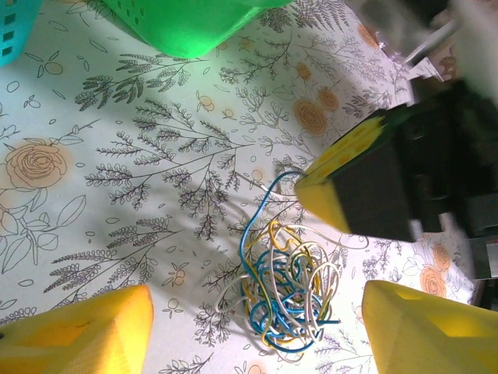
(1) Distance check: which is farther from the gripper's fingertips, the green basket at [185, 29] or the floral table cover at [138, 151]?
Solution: The green basket.
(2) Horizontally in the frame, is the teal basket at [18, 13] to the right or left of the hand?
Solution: Left.
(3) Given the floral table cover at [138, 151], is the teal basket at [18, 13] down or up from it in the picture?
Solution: Up.
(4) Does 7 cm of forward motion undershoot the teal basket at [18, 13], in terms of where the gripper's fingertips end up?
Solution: Yes.
